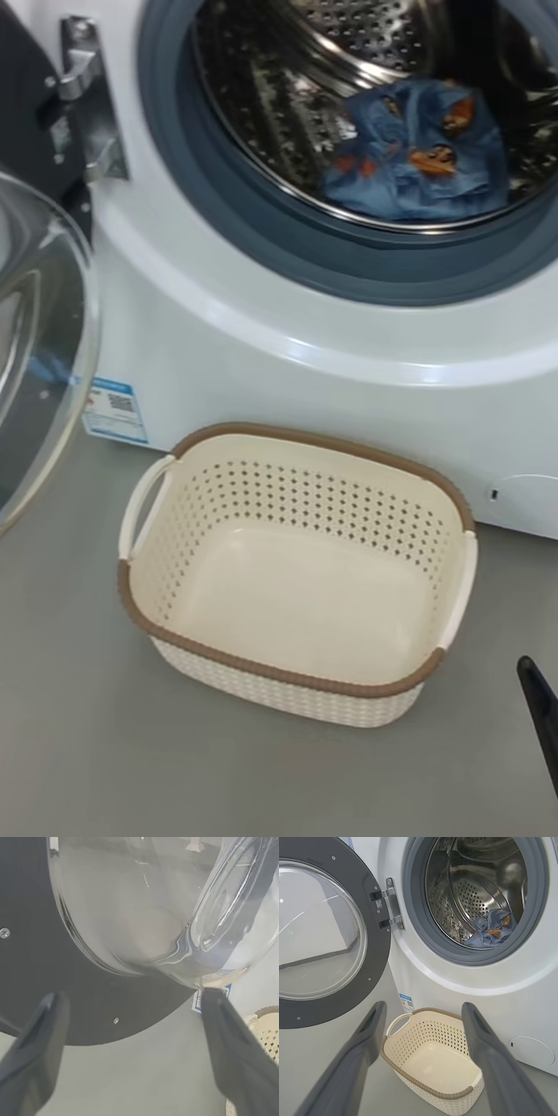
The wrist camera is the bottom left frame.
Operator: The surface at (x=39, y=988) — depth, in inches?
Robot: 10 inches
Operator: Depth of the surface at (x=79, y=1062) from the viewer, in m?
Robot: 0.67 metres
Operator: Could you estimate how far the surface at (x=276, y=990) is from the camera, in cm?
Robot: 61 centimetres
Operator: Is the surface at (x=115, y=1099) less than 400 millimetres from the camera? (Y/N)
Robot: N
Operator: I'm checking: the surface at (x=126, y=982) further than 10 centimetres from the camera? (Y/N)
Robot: Y
